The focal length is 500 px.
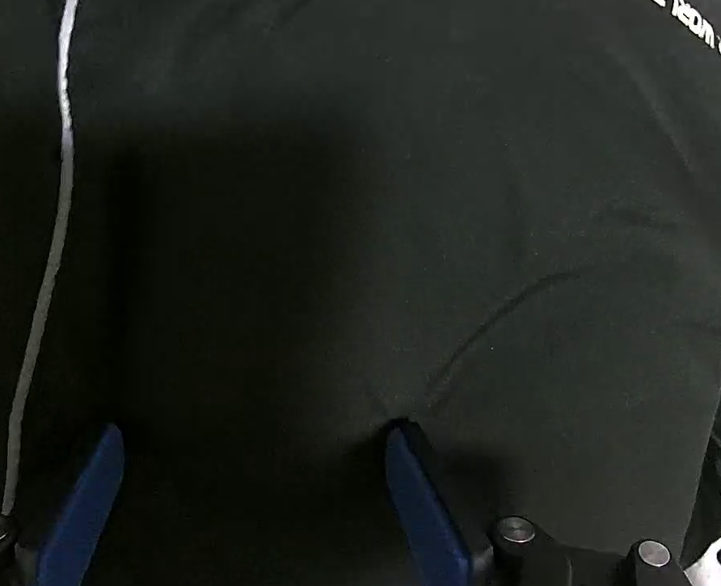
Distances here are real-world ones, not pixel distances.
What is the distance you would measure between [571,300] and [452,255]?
0.04 meters

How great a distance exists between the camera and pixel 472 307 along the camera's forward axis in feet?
0.42

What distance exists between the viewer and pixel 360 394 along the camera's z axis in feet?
0.41

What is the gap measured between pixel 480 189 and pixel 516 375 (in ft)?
0.17

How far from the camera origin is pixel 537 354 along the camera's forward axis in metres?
0.13

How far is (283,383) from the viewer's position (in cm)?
11.9

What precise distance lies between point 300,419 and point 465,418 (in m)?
0.04

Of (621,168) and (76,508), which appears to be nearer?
(76,508)

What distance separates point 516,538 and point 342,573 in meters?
0.07

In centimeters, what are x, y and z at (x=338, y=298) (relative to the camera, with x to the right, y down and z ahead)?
(-0.5, 0.1, 11.9)

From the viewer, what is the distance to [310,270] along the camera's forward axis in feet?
0.38

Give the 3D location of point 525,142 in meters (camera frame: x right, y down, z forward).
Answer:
(0.047, -0.040, 0.128)

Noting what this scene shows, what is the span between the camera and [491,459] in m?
0.13

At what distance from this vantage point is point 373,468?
0.13 meters

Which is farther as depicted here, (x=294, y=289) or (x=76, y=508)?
(x=294, y=289)

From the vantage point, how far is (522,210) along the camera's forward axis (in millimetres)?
129

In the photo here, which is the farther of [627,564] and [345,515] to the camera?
[345,515]

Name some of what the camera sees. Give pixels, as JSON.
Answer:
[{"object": "black jacket", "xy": [309, 149]}]
